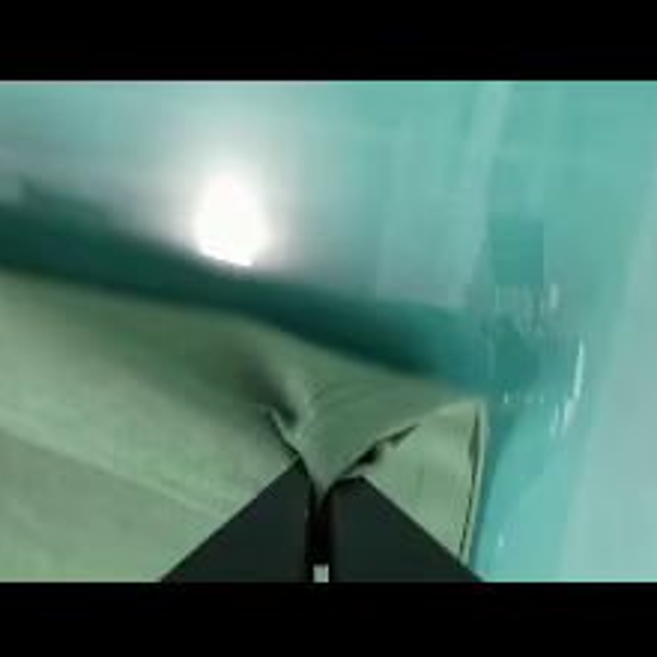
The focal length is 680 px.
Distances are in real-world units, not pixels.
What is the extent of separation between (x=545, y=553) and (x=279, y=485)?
18.4cm

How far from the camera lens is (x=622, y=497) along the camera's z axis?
0.908 feet

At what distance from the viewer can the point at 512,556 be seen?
28.7cm

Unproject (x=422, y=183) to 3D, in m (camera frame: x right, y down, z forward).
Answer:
(0.035, -0.054, 0.265)

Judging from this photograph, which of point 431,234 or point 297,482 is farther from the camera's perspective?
point 431,234

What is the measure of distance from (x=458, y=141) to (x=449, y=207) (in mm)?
24

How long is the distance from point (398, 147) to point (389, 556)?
187 millimetres

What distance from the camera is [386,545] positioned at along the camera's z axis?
0.377 feet

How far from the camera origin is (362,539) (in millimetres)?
118

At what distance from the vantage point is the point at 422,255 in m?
0.27

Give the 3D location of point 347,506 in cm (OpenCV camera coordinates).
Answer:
(0.4, 3.5, 13.3)

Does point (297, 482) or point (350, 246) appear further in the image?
point (350, 246)

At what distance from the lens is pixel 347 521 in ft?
0.42

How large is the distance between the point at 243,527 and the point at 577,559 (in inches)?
8.23

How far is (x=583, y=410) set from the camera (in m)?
0.27

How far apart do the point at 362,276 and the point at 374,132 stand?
5.4cm

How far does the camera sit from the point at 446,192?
264 millimetres

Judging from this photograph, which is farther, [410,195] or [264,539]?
[410,195]

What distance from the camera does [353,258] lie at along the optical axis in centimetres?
27.1

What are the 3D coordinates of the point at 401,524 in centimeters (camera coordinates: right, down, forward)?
(1.3, 3.6, 12.3)

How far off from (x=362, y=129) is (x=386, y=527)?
182 mm
